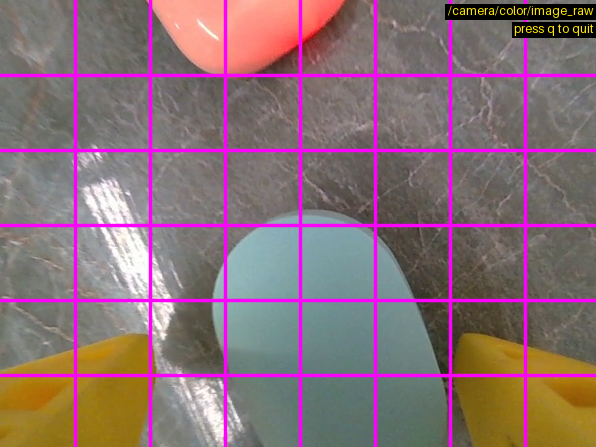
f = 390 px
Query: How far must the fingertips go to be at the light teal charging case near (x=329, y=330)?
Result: roughly 2 cm
